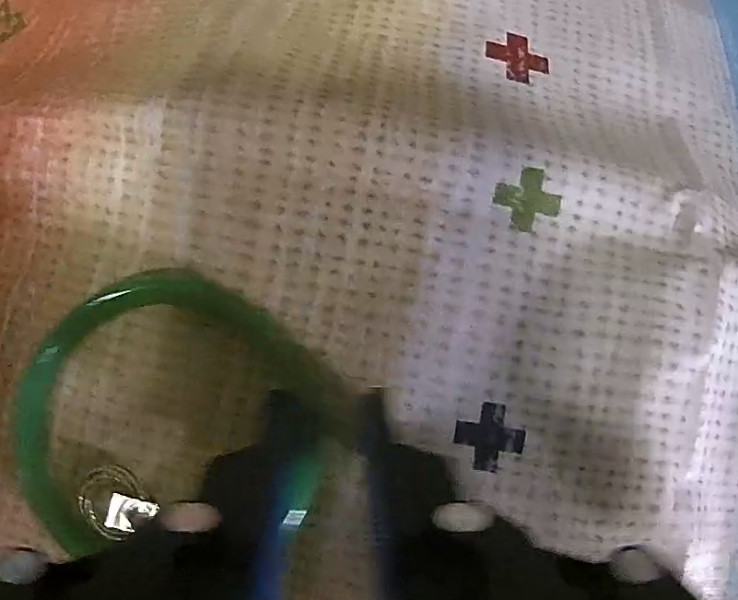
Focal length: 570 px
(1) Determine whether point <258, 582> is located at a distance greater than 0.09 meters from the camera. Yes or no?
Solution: no
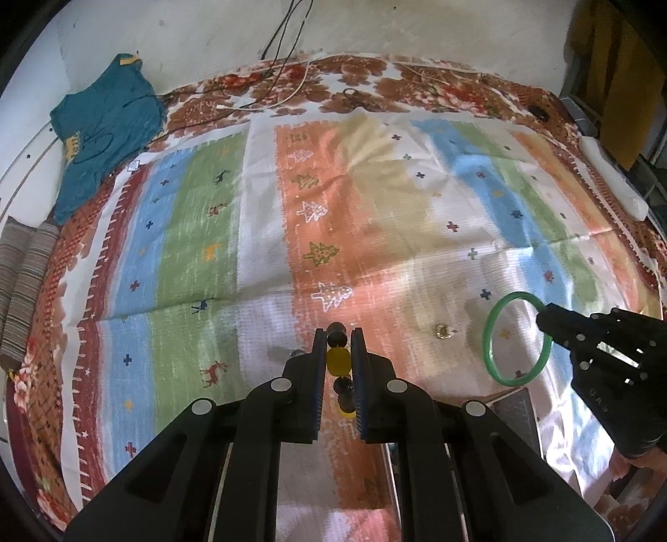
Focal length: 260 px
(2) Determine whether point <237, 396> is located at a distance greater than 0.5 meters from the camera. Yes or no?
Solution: no
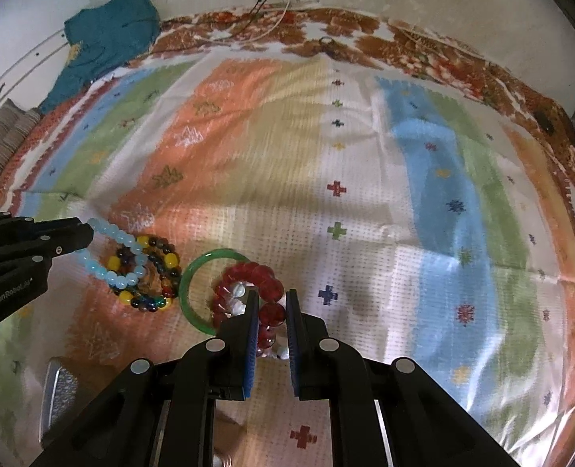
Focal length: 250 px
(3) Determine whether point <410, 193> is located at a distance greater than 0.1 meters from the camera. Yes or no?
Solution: yes
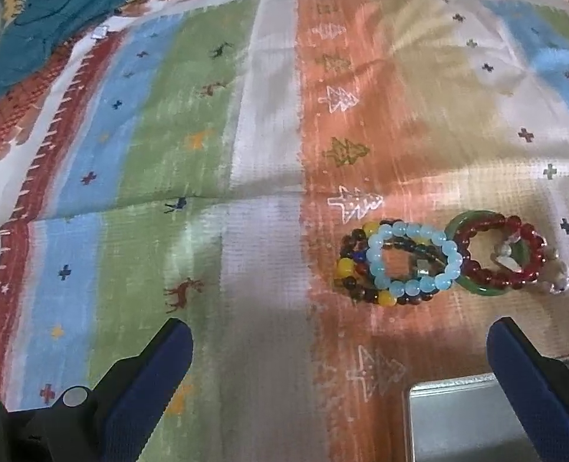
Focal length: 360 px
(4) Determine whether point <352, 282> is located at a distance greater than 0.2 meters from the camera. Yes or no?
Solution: yes
